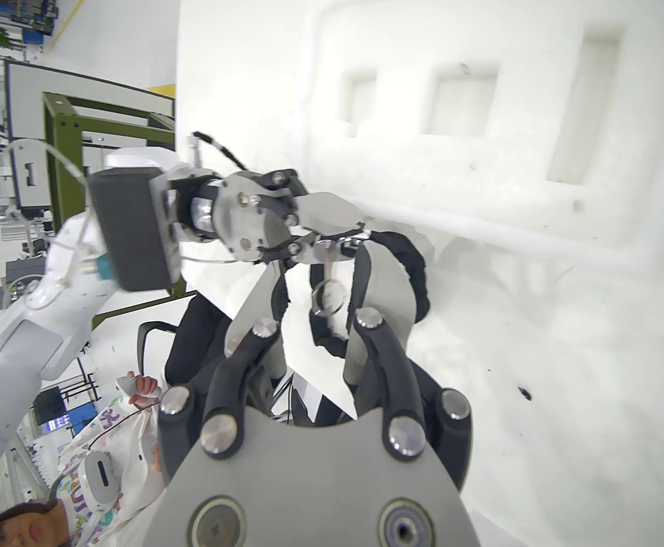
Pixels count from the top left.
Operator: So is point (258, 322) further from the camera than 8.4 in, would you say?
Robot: Nope.
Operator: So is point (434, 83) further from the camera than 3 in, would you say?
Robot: Yep.
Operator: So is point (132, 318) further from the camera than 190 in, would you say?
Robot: Nope.
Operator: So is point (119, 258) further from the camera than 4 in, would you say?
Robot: Yep.
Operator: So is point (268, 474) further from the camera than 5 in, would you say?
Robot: Nope.
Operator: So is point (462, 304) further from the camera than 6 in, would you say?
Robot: Yep.
